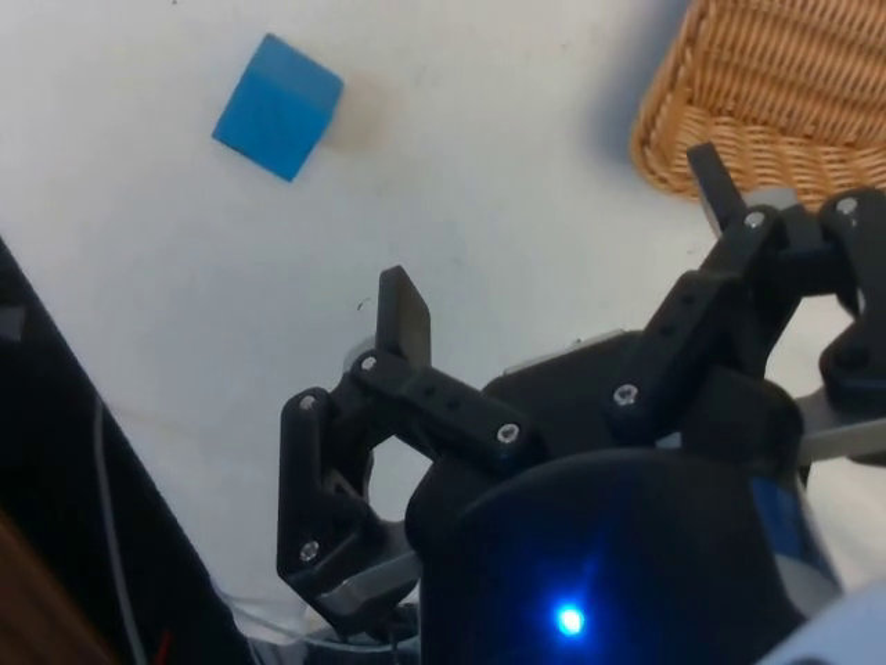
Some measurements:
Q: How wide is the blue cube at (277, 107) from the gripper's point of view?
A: Best guess: 49 millimetres.
